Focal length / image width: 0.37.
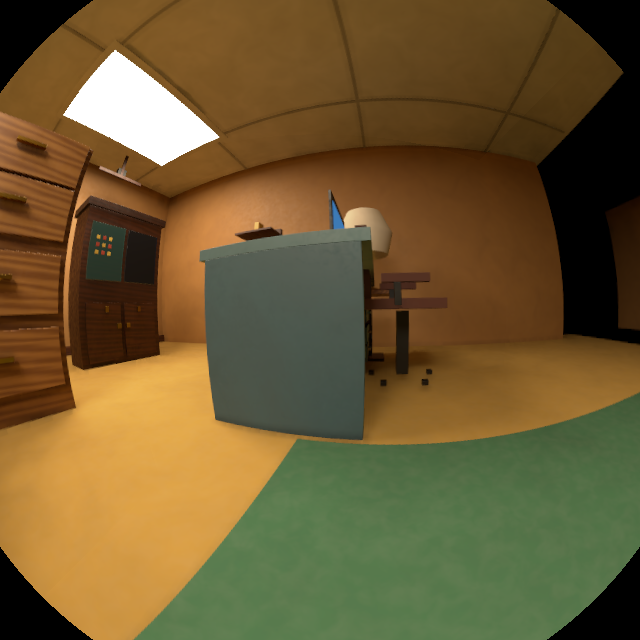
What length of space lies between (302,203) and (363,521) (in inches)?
138.98

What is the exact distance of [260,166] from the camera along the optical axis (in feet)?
10.848

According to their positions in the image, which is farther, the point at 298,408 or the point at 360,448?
the point at 298,408

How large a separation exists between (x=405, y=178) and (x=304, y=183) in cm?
149.0

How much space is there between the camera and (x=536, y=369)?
1.264 meters

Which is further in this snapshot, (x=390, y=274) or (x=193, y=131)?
(x=193, y=131)

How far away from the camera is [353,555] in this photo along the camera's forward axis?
0.284 m

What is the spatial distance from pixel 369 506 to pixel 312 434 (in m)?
0.426

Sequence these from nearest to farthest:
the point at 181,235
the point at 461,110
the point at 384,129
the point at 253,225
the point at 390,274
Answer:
the point at 390,274 < the point at 461,110 < the point at 384,129 < the point at 253,225 < the point at 181,235

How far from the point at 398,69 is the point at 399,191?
1.712 m

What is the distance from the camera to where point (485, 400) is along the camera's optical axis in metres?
0.968

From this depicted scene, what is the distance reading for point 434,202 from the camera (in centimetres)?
272.3

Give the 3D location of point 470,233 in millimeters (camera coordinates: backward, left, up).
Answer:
(-2626, -2055, 1181)

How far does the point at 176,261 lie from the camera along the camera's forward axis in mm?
3774

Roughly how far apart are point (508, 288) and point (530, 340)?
852 mm

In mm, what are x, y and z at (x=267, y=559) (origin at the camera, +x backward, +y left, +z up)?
(-271, 98, -449)

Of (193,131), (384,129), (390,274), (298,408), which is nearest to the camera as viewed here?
(298,408)

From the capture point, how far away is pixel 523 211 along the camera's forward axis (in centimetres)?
236.1

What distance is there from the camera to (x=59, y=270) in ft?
2.175

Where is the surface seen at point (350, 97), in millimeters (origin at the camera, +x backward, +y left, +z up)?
(-1879, -357, 2603)

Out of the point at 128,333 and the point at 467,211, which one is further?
the point at 467,211

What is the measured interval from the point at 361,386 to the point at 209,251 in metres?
0.813

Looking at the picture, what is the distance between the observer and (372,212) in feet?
6.721
